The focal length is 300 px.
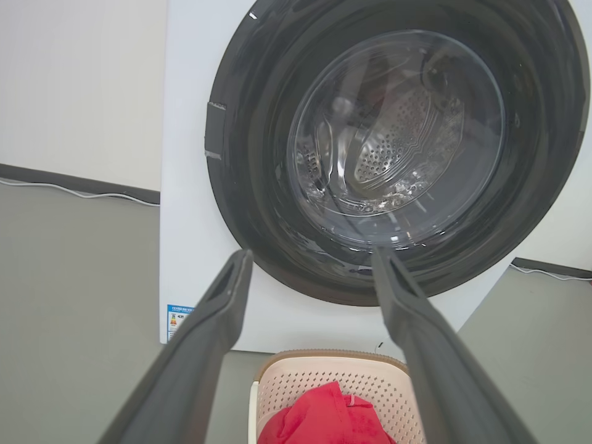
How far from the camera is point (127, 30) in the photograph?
70.8cm

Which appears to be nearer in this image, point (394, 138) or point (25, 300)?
point (394, 138)

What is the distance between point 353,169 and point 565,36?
276mm

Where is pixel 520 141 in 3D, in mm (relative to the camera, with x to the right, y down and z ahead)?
(285, -102, 357)

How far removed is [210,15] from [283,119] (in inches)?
4.80

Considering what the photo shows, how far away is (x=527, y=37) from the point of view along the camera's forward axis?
11.38 inches

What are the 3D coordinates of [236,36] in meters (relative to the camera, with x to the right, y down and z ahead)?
(-0.056, -0.174, 0.279)

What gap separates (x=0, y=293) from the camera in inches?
22.61

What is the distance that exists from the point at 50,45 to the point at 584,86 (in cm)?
105.0

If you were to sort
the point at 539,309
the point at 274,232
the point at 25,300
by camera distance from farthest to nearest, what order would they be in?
1. the point at 539,309
2. the point at 25,300
3. the point at 274,232

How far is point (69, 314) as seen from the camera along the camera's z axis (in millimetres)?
568

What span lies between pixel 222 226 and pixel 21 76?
0.795 meters

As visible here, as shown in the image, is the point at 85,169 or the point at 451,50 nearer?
the point at 451,50

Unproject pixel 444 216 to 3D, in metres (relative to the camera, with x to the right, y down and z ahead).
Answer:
(0.218, -0.007, 0.426)

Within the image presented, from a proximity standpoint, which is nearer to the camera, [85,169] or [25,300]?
[25,300]

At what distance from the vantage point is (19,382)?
45.8cm

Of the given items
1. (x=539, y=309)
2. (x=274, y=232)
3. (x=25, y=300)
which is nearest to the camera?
(x=274, y=232)

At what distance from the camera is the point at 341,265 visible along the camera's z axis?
0.436 m

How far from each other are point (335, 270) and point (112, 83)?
75.8cm

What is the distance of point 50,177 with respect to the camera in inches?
37.14

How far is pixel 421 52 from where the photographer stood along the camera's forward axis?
32.7cm

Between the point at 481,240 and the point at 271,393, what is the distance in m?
0.387

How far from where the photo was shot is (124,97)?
0.797 metres
